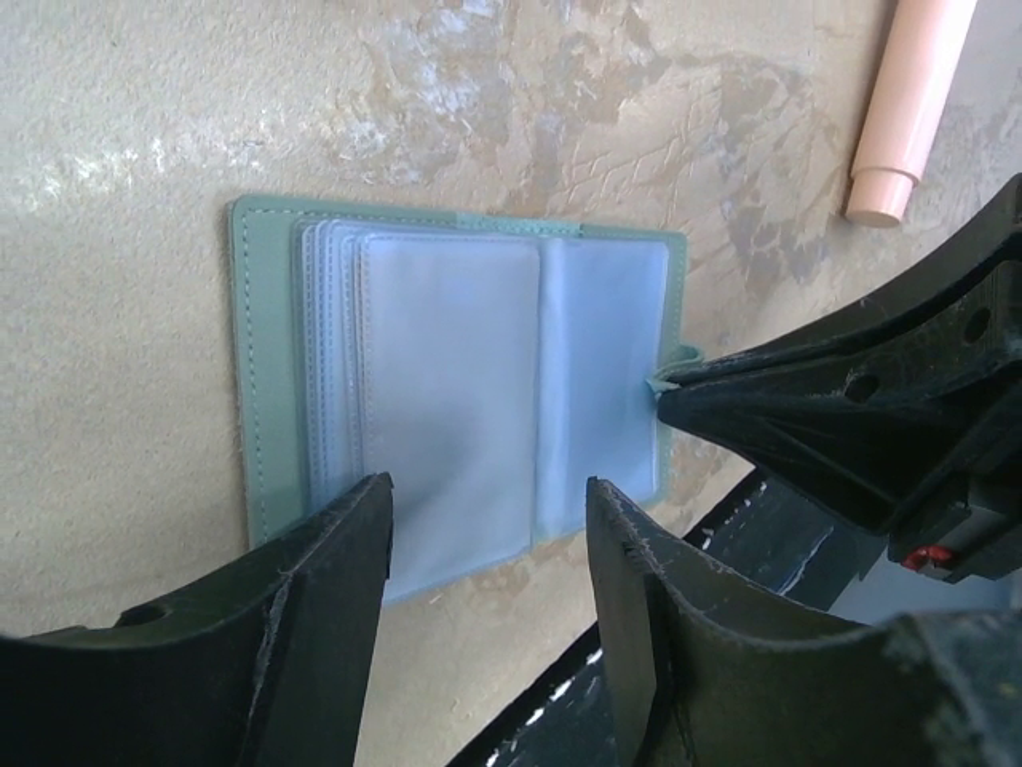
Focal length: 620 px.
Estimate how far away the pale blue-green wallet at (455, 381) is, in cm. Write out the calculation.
Actual size ≈ 10.7 cm
Opposite edges: (437, 583), (470, 214)
Apparent size = √((470 - 437)² + (583 - 214)²) = 370 px
Depth = focal length × actual size / apparent size = 620 × 10.7 / 370 = 17.9 cm
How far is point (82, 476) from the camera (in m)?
0.127
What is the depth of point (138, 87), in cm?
12.3
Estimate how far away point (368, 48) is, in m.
0.150
